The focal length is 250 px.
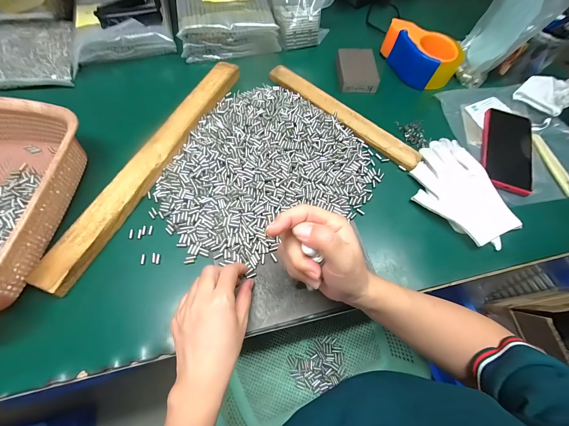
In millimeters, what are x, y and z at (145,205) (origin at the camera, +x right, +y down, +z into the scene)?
(-203, -11, 367)

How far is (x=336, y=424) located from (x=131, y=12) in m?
0.691

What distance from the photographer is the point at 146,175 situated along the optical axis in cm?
36.7

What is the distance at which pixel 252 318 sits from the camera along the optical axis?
31.0 cm

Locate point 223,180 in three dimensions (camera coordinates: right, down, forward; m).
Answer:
(-0.092, -0.050, 0.381)

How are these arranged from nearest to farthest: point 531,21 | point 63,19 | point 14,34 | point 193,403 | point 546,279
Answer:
point 193,403 < point 531,21 < point 14,34 < point 63,19 < point 546,279

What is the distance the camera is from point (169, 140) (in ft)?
1.285

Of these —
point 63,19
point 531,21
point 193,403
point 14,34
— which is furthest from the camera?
point 63,19

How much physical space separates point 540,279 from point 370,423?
0.640 metres

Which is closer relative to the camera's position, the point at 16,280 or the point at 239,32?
the point at 16,280

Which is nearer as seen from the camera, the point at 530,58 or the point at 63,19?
the point at 530,58

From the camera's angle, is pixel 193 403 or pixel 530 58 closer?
pixel 193 403

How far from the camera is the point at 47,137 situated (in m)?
0.366

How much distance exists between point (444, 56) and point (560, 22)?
17.3cm

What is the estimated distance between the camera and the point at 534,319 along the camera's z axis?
16.74 inches

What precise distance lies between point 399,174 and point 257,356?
37.4 cm

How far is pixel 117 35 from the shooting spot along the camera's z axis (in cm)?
46.1

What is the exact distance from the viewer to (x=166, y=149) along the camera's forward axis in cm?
38.7

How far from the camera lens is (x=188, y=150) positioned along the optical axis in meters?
0.392

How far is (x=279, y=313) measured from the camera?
31.1 cm

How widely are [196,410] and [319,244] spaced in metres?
0.190

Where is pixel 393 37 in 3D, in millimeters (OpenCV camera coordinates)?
(212, -341, 486)

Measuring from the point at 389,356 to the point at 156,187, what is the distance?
0.452 meters
